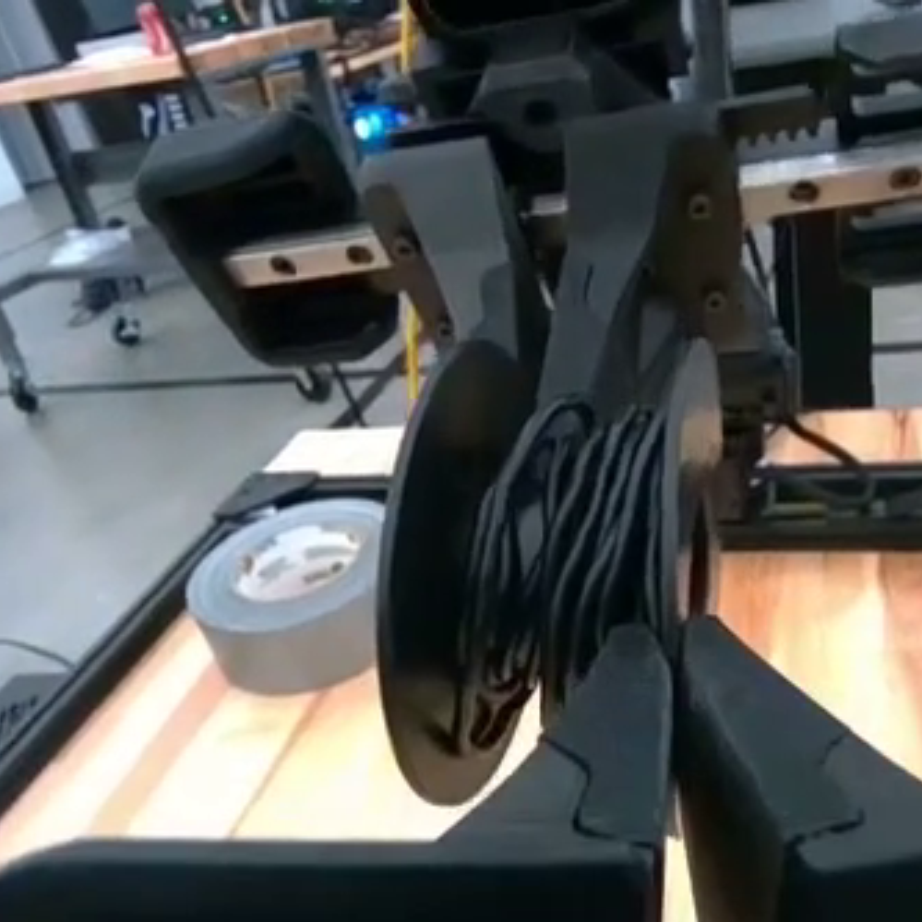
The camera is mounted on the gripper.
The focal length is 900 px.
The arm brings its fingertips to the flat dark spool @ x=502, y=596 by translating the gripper 2.2 centimeters to the left, 0.4 centimeters up and 0.9 centimeters forward.
